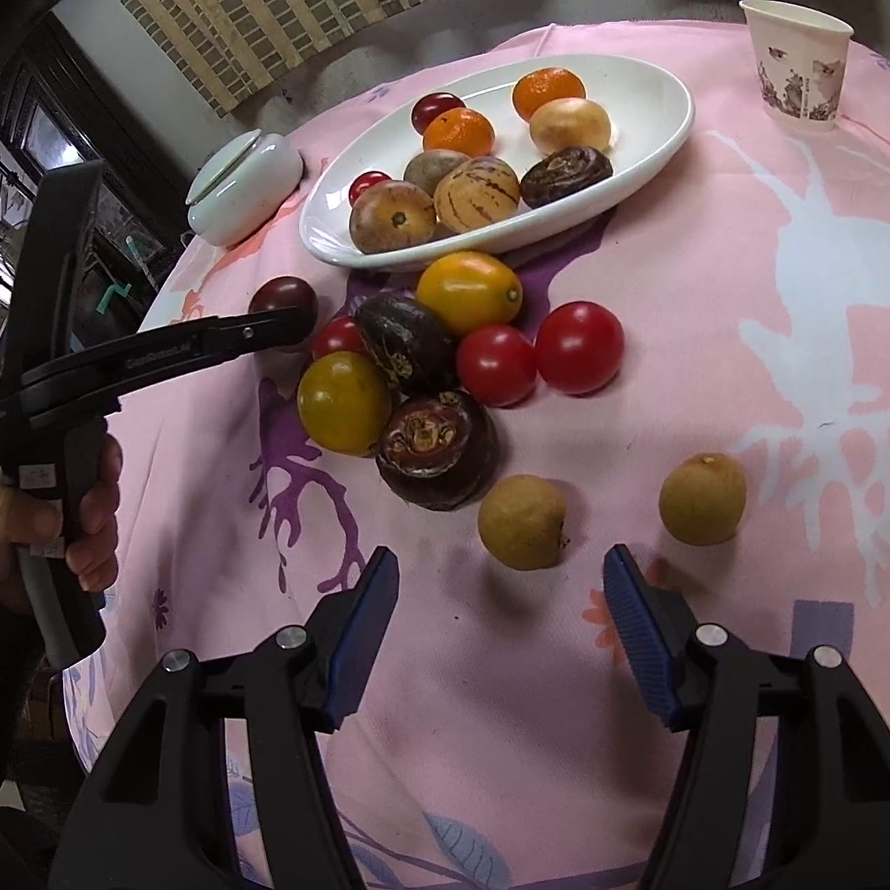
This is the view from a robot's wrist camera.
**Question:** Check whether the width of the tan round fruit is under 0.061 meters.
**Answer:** yes

